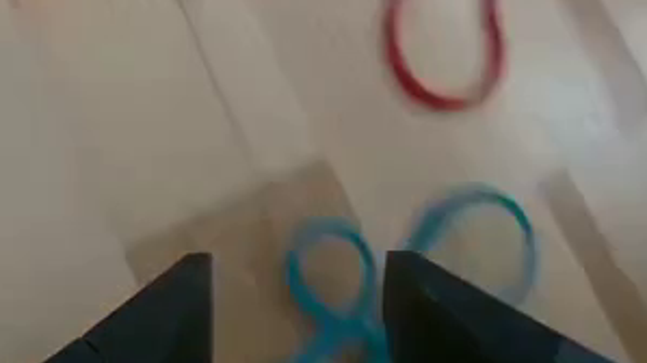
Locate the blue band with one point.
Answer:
(351, 351)

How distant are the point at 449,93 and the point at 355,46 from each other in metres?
0.023

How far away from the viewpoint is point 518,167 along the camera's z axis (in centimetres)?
16.1

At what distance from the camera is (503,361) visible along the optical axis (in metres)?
0.073

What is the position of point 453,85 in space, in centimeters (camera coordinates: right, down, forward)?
(2.8, -2.1, 15.9)

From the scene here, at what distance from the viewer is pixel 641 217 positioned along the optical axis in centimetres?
16.9

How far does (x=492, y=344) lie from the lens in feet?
0.252

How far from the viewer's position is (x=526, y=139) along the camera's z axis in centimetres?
16.3

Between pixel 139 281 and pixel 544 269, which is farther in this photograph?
pixel 544 269

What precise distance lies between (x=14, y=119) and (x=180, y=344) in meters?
0.072

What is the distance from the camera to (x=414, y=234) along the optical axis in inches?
5.84

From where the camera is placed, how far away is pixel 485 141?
159 mm

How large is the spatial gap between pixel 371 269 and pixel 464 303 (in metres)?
0.056

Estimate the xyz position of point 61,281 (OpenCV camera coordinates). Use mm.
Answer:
(-47, 18, 122)

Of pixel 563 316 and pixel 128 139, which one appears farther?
pixel 563 316

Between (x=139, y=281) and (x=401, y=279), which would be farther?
(x=139, y=281)

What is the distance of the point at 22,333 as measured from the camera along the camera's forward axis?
118 millimetres

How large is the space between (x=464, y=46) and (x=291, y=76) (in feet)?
0.140
